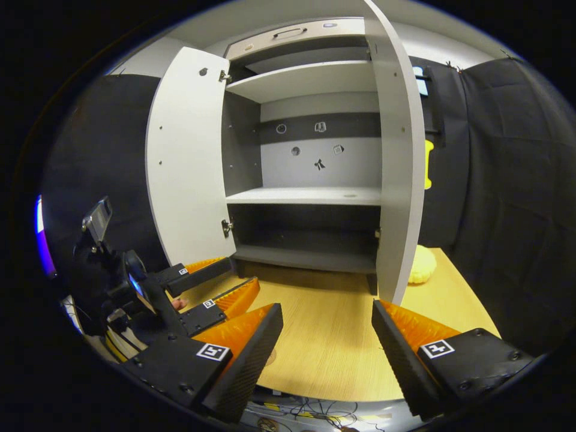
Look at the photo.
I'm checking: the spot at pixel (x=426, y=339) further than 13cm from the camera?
No
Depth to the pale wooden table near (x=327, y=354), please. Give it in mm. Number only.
324
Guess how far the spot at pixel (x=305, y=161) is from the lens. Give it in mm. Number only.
675
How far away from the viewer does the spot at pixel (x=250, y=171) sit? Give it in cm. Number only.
68.7
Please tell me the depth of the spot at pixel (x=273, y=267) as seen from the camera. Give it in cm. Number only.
74.2
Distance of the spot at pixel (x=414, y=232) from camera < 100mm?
No
